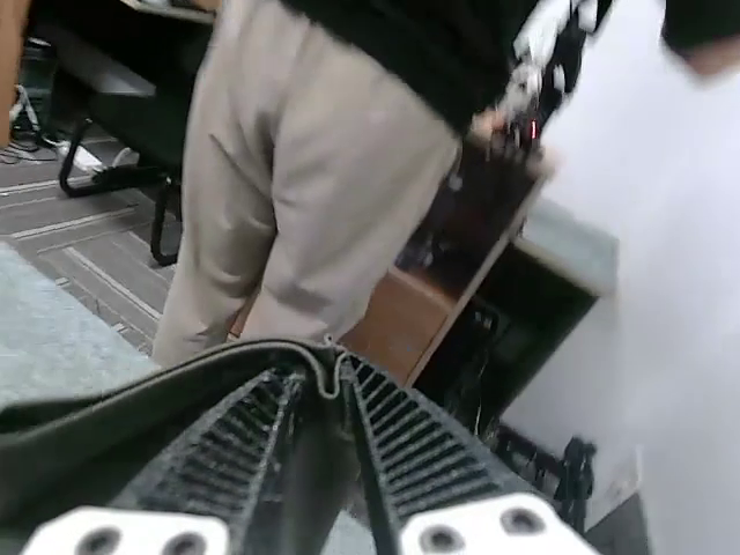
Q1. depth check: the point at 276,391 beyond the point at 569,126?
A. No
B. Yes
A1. A

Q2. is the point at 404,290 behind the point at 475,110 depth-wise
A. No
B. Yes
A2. B

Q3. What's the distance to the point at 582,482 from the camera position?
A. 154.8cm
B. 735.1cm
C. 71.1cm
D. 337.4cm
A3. A

